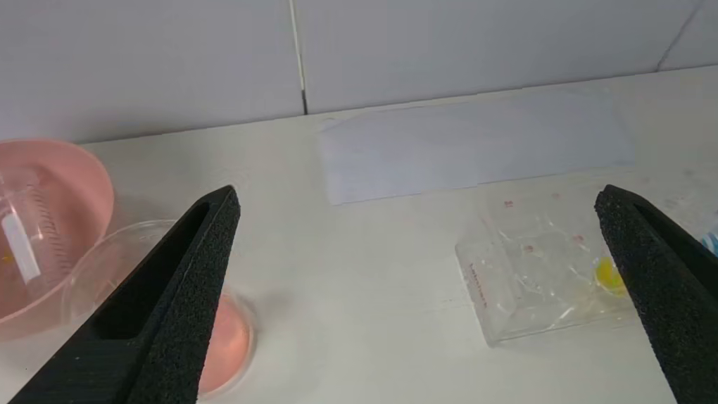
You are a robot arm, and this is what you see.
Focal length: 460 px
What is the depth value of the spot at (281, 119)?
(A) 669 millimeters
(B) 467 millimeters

(B)

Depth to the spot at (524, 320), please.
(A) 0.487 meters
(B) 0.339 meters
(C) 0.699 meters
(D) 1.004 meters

(B)

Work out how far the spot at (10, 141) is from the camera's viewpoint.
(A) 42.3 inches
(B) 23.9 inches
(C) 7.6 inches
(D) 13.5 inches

(D)

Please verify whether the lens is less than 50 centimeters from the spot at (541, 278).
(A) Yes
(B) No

(A)

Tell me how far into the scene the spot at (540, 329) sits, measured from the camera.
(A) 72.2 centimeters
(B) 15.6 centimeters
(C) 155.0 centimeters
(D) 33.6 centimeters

(D)

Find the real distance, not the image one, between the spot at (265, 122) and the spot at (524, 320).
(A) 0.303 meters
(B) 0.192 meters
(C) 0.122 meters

(A)

